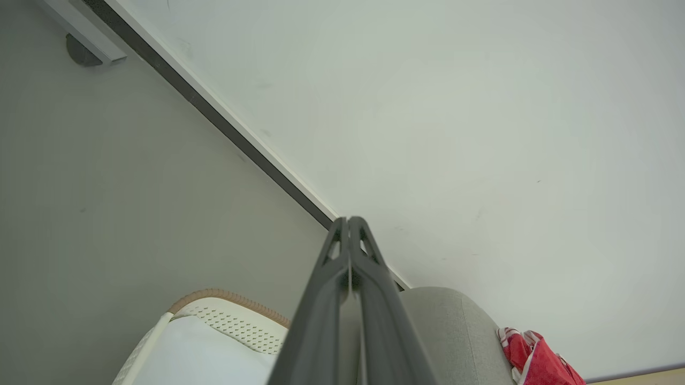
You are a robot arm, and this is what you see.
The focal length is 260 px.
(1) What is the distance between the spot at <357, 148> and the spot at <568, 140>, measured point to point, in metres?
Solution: Around 0.506m.
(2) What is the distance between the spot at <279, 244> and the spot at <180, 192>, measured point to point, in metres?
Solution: Around 0.265m.
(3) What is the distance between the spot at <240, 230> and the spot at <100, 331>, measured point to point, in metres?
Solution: Around 0.310m.
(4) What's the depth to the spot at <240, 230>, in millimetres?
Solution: Maybe 622mm.
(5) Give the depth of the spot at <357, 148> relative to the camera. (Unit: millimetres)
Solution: Somewhere near 693mm.
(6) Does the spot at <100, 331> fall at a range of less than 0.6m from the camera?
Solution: yes
